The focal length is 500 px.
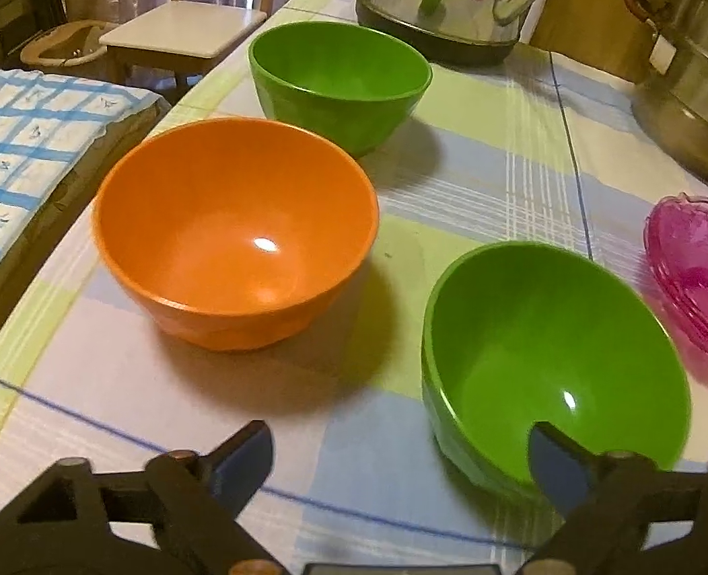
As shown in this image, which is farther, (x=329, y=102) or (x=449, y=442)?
(x=329, y=102)

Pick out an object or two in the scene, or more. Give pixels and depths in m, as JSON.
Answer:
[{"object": "smaller green bowl", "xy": [342, 72], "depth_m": 0.439}, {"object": "white chair", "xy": [200, 2], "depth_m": 1.524}, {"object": "large green bowl", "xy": [557, 352], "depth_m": 0.282}, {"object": "orange bowl", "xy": [236, 231], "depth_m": 0.317}]

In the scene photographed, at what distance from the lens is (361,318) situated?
312 millimetres

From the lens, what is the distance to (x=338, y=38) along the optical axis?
16.77 inches

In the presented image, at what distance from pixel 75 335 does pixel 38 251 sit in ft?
1.957

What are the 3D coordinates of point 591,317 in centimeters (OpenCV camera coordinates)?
(13.8, 1.7, 27.0)

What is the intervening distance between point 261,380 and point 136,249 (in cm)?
10.2

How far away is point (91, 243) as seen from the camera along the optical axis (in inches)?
12.38

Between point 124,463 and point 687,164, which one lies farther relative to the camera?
point 687,164

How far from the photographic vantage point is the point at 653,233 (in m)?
0.347

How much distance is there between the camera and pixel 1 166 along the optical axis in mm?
741

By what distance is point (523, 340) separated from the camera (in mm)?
286

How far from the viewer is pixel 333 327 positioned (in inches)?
11.97

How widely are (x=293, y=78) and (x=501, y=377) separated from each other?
31.4 centimetres

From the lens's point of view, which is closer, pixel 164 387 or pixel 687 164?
pixel 164 387

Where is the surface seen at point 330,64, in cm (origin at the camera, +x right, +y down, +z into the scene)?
(-2.5, -20.7, 43.5)

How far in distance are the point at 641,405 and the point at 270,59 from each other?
381 mm

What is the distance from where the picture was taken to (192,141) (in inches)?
11.34
